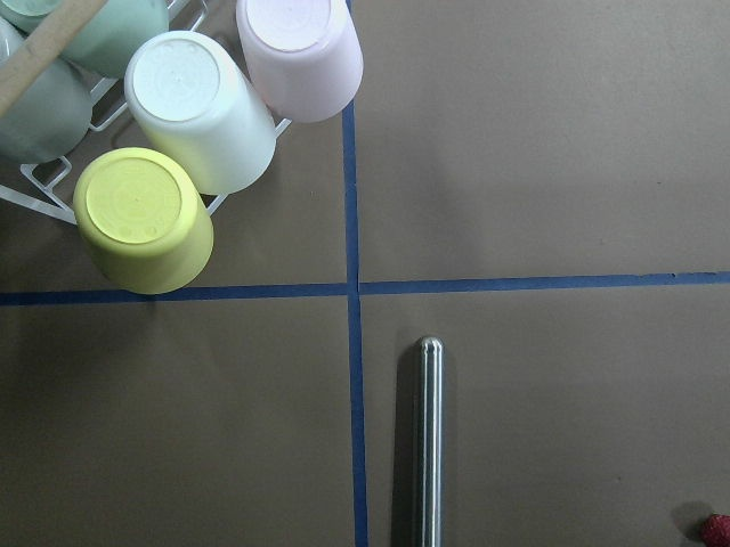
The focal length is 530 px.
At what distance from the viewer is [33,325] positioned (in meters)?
0.404

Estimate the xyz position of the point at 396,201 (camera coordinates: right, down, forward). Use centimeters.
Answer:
(2.5, -6.1, 42.9)

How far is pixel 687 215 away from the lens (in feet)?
1.449

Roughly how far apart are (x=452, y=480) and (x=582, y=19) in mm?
397

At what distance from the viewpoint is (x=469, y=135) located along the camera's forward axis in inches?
17.18

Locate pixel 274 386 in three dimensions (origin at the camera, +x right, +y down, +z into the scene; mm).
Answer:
(-71, 85, 411)

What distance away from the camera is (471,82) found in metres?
0.440

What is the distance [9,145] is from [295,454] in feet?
0.928

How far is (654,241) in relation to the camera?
17.25 inches

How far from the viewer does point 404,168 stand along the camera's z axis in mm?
431

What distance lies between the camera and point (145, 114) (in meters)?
0.265

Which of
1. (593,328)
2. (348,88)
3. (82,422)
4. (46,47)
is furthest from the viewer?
(593,328)

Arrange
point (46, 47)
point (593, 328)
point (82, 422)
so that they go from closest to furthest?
1. point (46, 47)
2. point (82, 422)
3. point (593, 328)

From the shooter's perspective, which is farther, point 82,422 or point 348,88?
point 82,422

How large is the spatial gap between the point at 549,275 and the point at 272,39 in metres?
0.280

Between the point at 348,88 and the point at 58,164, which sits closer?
the point at 348,88

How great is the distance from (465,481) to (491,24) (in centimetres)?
37.4

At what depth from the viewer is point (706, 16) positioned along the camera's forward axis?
1.499 ft

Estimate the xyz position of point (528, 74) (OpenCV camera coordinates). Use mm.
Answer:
(136, -169, 443)

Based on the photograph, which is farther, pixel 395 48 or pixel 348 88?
pixel 395 48

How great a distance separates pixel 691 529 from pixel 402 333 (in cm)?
28.0

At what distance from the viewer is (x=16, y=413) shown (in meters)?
0.398

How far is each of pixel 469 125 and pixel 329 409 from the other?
256 mm
